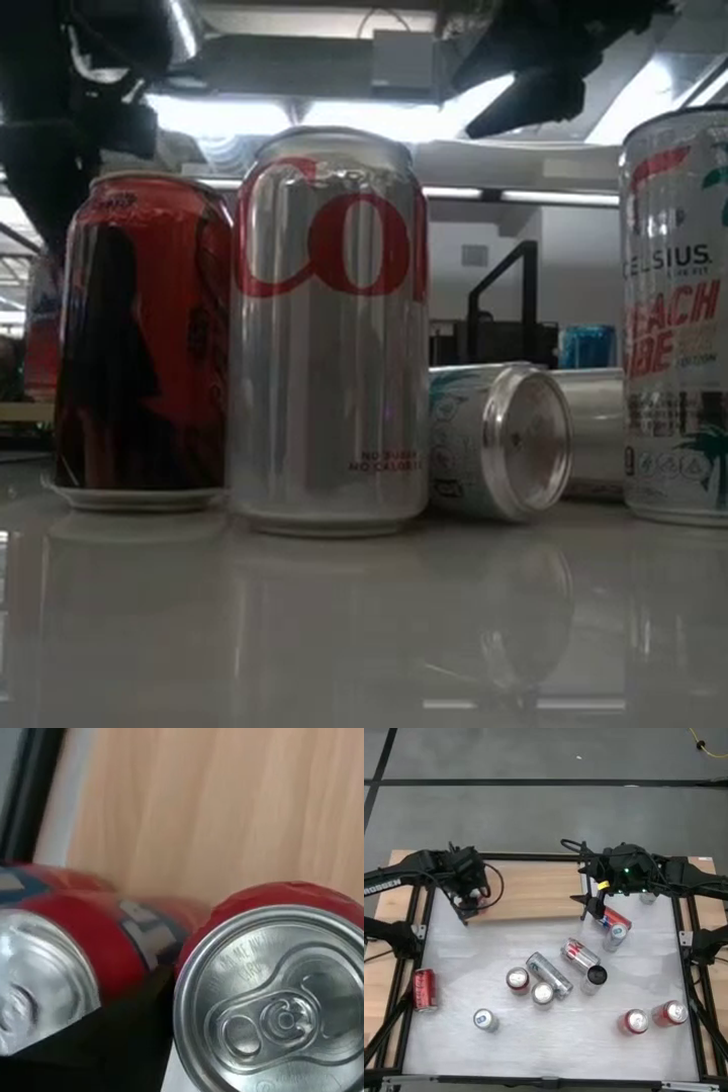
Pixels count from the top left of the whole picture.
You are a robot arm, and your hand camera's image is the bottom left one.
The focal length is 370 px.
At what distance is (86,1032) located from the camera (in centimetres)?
6.9

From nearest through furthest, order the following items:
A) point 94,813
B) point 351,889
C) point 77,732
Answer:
point 351,889
point 94,813
point 77,732

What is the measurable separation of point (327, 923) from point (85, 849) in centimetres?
19.5

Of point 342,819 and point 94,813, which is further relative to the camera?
point 94,813

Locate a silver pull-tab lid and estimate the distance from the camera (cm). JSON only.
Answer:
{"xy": [290, 1011], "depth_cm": 8.1}

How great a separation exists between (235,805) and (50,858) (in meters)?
0.158

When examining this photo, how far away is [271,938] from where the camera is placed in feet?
0.267

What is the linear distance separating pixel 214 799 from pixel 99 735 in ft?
0.277

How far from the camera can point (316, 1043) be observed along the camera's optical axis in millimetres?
79

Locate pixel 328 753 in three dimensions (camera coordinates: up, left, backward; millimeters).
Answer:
(85, -80, -194)

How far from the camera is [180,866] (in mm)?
224

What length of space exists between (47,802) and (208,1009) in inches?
10.31

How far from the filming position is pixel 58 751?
0.297 m

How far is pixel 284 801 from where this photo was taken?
203mm

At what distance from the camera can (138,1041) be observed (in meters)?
0.074

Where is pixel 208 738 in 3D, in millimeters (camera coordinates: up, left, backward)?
(99, -16, -217)

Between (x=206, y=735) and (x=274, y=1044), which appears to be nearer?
(x=274, y=1044)

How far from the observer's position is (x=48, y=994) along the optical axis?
10.4cm
